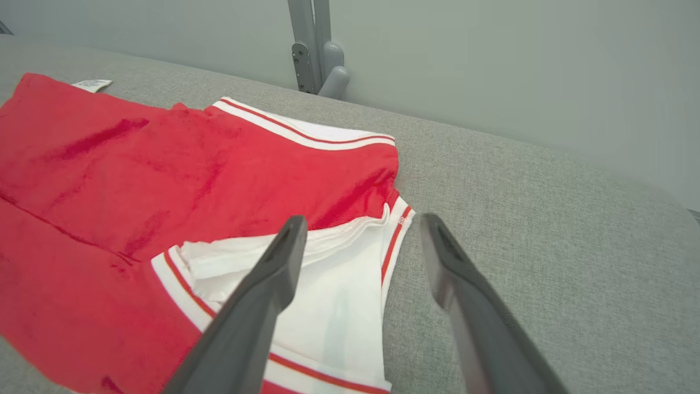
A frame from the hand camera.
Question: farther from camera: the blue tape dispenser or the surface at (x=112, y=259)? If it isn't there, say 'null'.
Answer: null

